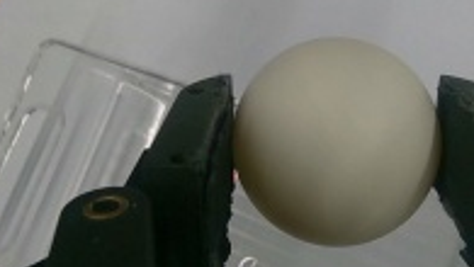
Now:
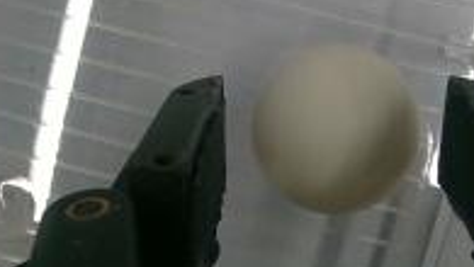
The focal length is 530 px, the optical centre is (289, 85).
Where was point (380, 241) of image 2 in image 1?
out of view
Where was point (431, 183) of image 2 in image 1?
out of view
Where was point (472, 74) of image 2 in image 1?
out of view
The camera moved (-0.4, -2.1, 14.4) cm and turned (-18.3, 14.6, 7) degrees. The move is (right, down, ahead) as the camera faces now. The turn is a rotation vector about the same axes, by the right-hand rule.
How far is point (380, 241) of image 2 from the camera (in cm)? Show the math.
In image 1: out of view, so can't triangulate
Depth by eye ~ 16.1 cm
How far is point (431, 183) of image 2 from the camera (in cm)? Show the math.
In image 1: out of view, so can't triangulate
Depth by eye ~ 15.9 cm
